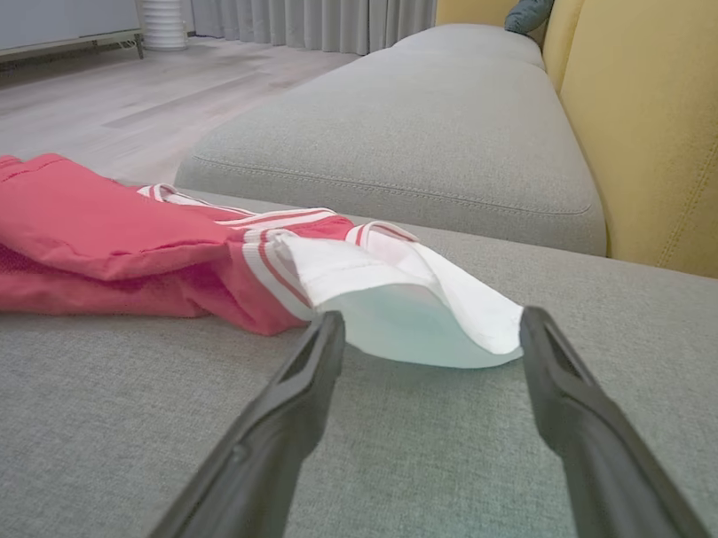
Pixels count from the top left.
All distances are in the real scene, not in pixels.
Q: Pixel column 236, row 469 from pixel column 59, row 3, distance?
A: around 3012 millimeters
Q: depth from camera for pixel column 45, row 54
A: around 2667 millimeters
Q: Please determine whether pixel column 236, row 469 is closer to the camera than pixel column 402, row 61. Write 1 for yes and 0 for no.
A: 1
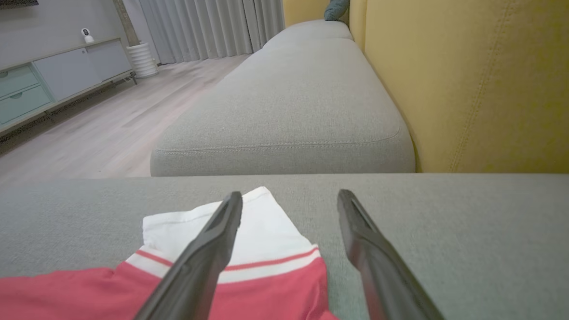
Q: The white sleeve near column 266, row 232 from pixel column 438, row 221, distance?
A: around 148 millimeters
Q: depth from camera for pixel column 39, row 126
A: around 1974 millimeters
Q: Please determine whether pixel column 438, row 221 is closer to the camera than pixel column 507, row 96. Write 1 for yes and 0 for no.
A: 1
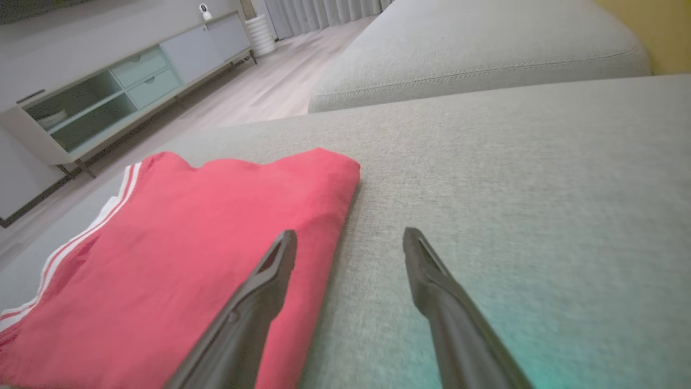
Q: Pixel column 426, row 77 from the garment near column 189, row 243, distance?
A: around 424 millimeters
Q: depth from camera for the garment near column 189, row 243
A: around 147 millimeters
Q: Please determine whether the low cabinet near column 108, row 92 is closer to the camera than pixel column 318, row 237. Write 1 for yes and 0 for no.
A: 0
